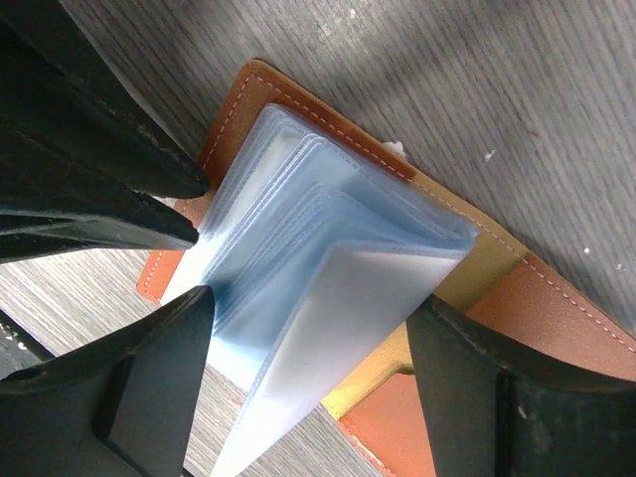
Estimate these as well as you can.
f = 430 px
Operator: In this picture, how far from the camera is the spot at pixel [360, 268]?
Robot: ~10.5cm
Operator: Give me the depth of the spot at pixel [381, 51].
Robot: ~11.4cm
Operator: i need the depth for the spot at pixel [395, 217]
Robot: ~11.1cm
Operator: Less than 7.9cm between the lens and the spot at pixel [402, 289]? Yes or no?
Robot: no
